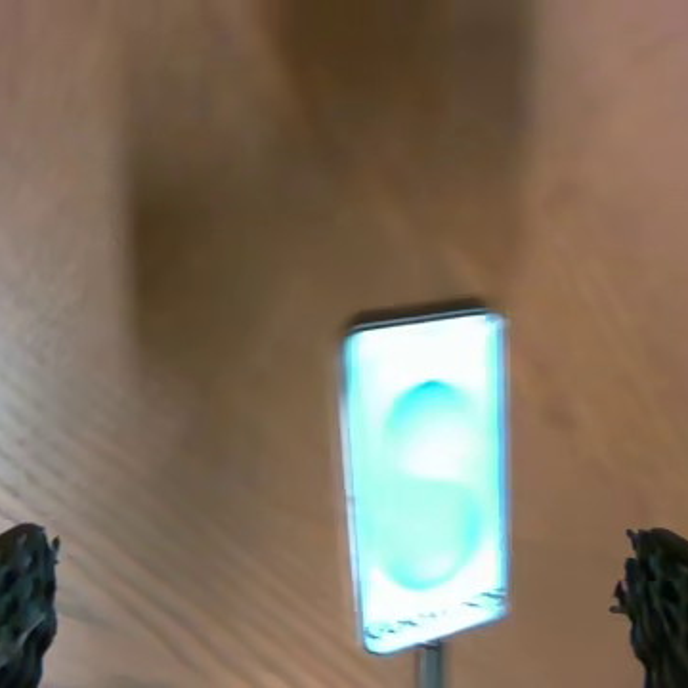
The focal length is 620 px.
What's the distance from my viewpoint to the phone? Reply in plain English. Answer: Close to 263 mm.
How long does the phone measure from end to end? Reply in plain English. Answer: 152 mm or so.
